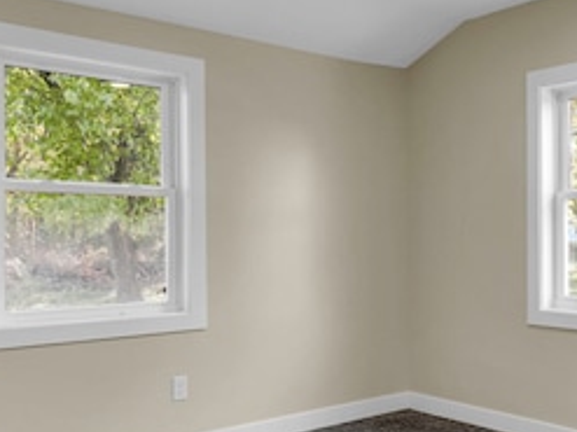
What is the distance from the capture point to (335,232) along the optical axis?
15.7ft

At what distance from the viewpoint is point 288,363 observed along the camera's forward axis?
4.57 metres

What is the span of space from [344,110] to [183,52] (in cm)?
105

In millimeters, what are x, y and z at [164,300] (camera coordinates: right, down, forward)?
(-631, 458, 4339)

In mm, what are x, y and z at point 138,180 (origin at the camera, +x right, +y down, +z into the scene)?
(-742, -176, 4273)

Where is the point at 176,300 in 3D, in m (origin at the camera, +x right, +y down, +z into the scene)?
(-0.57, 0.46, 4.33)

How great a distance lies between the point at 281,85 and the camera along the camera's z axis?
458cm

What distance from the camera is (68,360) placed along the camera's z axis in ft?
12.8

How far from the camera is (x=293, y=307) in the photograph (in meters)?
4.61

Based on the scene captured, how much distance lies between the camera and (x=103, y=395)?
399cm

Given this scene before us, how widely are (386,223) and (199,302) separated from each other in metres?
1.36

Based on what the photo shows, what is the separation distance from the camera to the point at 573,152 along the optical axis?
411 cm

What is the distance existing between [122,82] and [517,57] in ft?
6.99

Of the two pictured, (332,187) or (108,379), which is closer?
(108,379)

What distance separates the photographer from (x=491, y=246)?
440 centimetres

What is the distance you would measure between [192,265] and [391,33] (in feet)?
5.88

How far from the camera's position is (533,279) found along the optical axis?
13.5ft

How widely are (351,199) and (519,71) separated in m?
1.31

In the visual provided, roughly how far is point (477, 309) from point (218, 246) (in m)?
1.55

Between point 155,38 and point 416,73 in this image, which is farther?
point 416,73

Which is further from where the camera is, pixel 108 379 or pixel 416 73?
pixel 416 73
